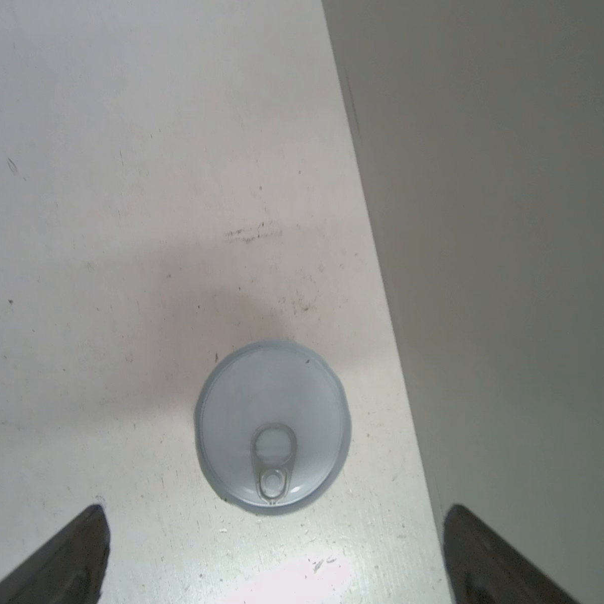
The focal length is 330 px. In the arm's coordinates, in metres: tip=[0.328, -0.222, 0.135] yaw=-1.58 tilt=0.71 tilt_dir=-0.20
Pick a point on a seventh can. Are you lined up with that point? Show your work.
Seventh can: at (273, 429)
Spot straight below the gripper: (244, 484)
Offset right in the image ≈ 0.013 m
Offset up in the image ≈ 0.022 m
Image right, in the arm's axes = (cos(yaw), sin(yaw)) = (cos(-1.58), sin(-1.58)) = (-0.009, -1.000)
Image up, in the arm's axes = (-sin(yaw), cos(yaw)) = (1.000, -0.009)
Move = offset right · image right + offset up · image up = 0.013 · (-0.009, -1.000) + 0.022 · (1.000, -0.009) = (0.022, -0.013) m
New position = tip + move = (0.328, -0.222) + (0.022, -0.013) = (0.350, -0.235) m
Length of the move = √(0.022² + (-0.013)²) = 0.026 m
Lined up (within 0.02 m)? 0.026 ≥ 0.02, so no
